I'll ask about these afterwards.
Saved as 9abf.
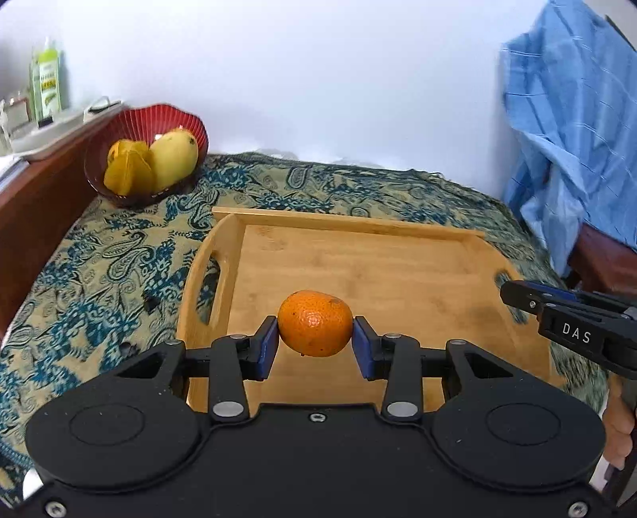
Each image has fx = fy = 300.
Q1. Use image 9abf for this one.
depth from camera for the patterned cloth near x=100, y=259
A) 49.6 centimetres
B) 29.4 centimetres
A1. B) 29.4 centimetres

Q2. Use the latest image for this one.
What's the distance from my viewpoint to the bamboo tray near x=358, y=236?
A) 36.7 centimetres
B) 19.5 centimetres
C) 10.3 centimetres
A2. A) 36.7 centimetres

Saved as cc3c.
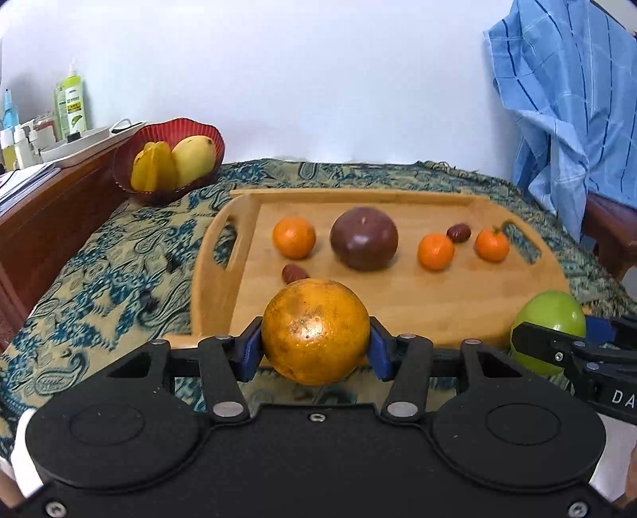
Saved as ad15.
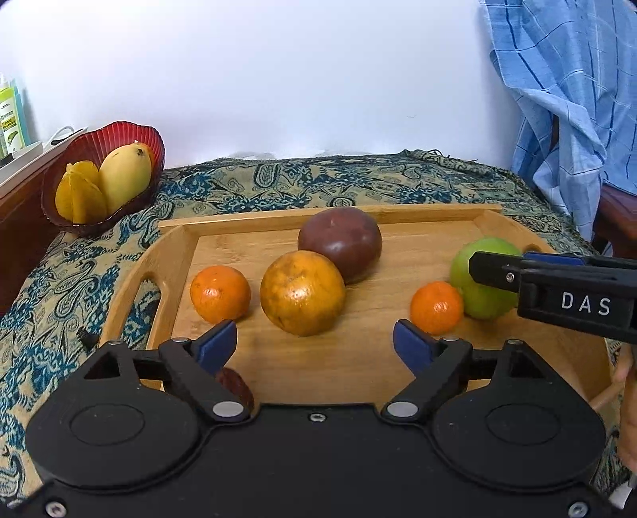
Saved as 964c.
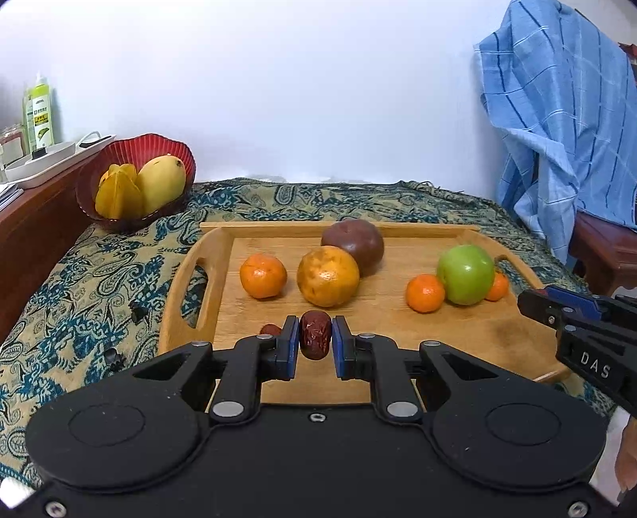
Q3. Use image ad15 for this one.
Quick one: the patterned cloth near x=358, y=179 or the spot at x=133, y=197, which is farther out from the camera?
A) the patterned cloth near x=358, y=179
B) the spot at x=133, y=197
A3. A) the patterned cloth near x=358, y=179

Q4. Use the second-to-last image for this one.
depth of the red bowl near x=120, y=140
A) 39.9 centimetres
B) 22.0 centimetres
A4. A) 39.9 centimetres

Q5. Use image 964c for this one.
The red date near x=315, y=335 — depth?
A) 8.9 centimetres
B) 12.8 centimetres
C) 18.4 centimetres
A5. B) 12.8 centimetres

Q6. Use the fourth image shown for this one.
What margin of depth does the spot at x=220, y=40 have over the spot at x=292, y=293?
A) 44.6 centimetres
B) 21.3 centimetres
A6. B) 21.3 centimetres

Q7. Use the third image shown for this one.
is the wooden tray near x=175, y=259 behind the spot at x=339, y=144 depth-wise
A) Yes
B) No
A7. B) No

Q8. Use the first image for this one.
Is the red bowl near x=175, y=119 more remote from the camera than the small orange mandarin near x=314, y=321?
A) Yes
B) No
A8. A) Yes

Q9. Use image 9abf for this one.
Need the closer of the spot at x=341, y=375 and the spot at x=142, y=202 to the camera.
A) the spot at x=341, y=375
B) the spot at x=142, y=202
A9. A) the spot at x=341, y=375

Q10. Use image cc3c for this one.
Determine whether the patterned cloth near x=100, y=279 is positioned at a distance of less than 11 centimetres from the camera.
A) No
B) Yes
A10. A) No

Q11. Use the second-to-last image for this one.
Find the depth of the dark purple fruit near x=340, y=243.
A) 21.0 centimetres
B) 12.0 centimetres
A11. A) 21.0 centimetres

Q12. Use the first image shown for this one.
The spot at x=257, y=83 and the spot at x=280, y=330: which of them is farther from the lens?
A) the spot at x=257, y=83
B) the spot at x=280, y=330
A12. A) the spot at x=257, y=83

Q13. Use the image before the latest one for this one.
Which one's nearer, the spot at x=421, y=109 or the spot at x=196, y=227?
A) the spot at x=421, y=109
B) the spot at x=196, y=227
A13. B) the spot at x=196, y=227

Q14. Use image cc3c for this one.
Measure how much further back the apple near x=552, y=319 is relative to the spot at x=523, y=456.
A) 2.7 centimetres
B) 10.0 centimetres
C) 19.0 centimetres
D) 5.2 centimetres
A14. B) 10.0 centimetres

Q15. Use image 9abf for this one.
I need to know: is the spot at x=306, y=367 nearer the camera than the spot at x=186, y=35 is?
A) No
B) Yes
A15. B) Yes

